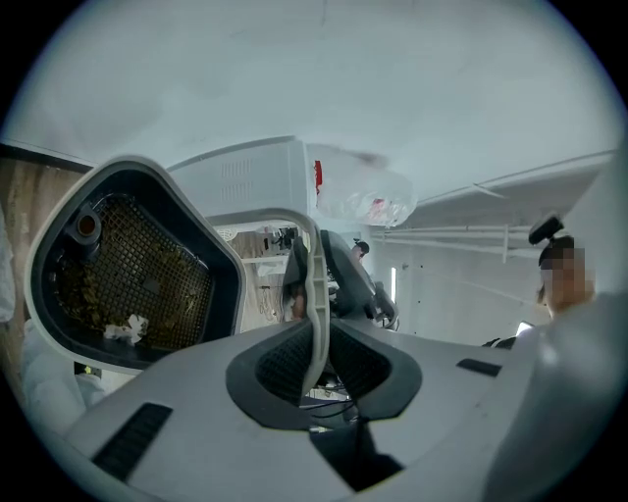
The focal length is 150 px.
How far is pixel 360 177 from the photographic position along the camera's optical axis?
0.527 metres

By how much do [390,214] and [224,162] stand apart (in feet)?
2.231

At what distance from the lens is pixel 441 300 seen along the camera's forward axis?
2286mm

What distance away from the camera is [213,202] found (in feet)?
1.409

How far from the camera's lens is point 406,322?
3.283 m

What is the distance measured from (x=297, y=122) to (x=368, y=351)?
1.707ft

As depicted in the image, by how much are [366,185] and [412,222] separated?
8.698 feet

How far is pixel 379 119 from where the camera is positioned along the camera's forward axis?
0.337m

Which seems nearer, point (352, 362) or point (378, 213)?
point (352, 362)

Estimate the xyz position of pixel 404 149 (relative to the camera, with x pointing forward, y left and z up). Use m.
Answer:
(0.496, -0.374, 0.426)

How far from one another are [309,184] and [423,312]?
12.124 feet

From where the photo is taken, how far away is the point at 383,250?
4.178 metres

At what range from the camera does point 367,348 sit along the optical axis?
0.069 metres

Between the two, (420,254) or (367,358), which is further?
(420,254)

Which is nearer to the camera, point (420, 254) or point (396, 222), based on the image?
point (396, 222)

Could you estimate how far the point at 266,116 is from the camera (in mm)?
306

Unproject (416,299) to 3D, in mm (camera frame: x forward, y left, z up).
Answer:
(2980, -2351, -1140)
